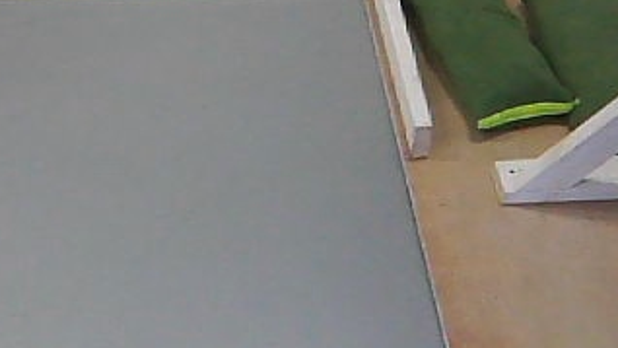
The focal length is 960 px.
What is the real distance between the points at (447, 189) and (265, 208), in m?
0.329
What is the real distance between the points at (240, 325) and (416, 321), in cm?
28.6
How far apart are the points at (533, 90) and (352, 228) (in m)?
0.442
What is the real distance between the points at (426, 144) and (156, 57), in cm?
59.7
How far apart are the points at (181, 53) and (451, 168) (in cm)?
61.8
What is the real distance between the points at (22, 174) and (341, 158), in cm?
59.2
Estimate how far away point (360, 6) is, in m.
2.064
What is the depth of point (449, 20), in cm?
188.9
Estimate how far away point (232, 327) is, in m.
1.547
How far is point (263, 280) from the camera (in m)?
1.609
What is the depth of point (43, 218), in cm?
169.3
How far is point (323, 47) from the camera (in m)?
1.969
